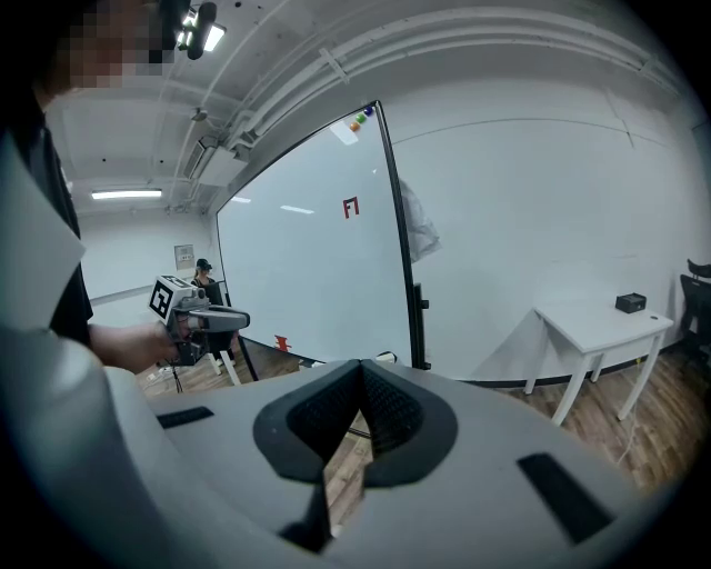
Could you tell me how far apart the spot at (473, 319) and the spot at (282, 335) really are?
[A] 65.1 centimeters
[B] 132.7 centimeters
B
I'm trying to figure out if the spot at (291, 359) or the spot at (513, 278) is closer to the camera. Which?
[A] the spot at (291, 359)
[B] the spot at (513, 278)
B
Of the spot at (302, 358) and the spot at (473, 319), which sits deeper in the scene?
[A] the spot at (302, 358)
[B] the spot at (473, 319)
B
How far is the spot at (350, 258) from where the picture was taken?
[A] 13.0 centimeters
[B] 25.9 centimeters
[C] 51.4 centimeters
C
